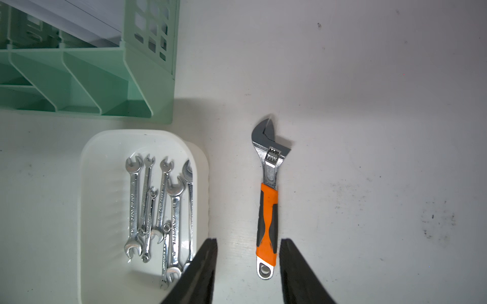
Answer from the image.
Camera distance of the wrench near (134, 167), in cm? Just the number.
27.0
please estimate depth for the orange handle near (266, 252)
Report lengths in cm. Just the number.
22.6
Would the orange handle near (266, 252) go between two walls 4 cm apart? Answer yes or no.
yes
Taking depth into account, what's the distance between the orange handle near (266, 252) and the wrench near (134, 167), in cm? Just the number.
23.1
